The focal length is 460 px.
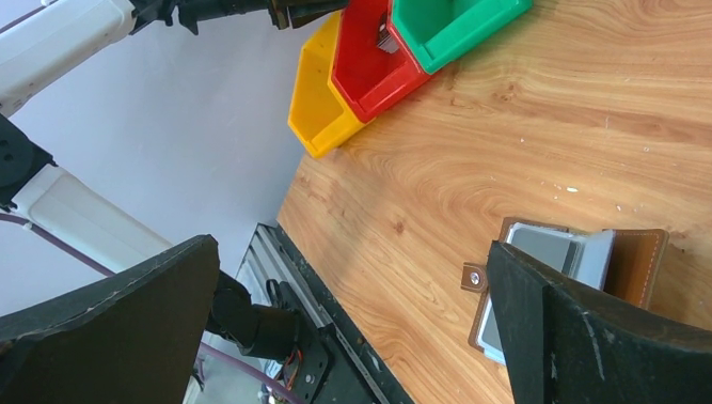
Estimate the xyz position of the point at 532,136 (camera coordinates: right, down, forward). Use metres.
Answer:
(0.142, -0.053, 0.364)

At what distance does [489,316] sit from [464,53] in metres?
0.278

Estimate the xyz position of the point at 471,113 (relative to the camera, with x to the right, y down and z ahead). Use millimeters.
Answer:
(112, -85, 437)

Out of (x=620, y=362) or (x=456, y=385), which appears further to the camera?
(x=456, y=385)

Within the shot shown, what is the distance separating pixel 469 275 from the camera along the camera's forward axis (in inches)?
13.77

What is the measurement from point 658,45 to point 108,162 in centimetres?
73.6

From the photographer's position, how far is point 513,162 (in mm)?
372

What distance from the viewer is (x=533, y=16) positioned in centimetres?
40.4

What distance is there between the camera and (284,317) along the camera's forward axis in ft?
1.855

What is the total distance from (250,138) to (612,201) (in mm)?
628

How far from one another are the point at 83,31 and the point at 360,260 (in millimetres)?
382

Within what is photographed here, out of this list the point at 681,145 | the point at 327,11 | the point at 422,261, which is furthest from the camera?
the point at 327,11

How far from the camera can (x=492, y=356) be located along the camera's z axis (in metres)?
0.324

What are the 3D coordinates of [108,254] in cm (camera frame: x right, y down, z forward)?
(-25.1, 5.3, 47.1)

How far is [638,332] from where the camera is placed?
70mm

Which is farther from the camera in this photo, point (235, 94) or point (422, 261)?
point (235, 94)

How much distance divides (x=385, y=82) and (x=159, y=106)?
0.412m

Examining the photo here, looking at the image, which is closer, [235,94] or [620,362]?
[620,362]

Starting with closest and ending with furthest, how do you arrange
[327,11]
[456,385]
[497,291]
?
[497,291], [456,385], [327,11]

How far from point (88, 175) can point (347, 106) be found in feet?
1.476

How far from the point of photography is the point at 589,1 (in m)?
0.354

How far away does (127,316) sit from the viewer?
3.77 inches

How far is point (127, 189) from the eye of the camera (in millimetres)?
754
